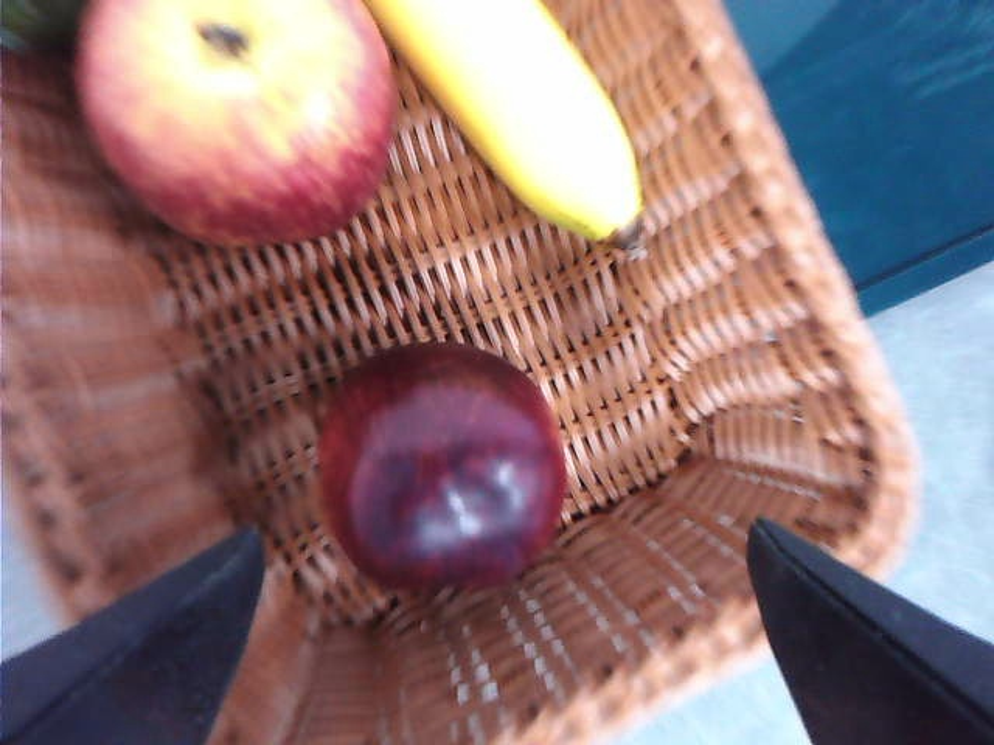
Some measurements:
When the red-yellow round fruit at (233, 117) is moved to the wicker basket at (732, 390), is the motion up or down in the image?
Down

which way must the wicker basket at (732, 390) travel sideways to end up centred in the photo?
Left

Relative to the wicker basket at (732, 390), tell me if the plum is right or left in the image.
Left

